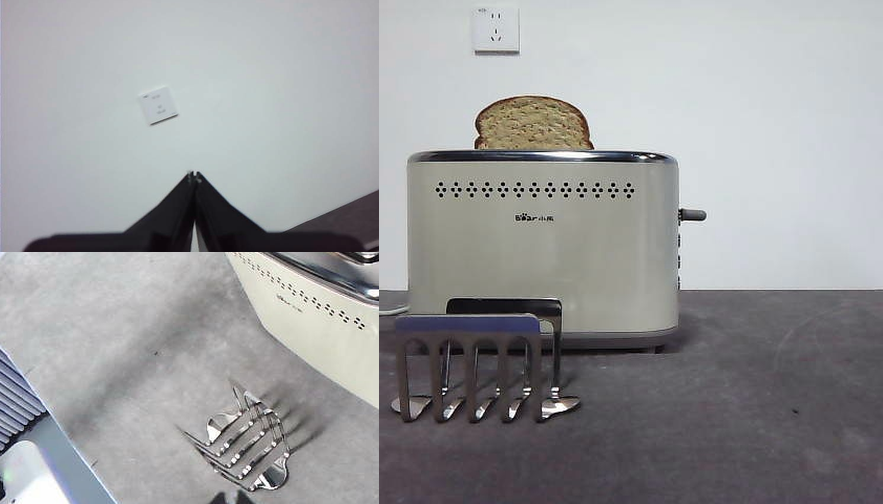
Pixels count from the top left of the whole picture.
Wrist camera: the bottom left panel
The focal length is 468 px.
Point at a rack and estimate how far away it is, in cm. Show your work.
Location: (246, 439)
Edge pixels: (218, 471), (279, 413)
Size in the image = sqrt((279 - 218)^2 + (471 - 413)^2) = 84 px
Actual size ≈ 8.7 cm
Distance = focal length * actual size / size in the image = 468 * 8.7 / 84 = 48.5 cm
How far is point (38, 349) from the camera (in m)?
0.693
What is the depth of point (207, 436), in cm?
50.5
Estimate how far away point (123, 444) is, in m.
0.544
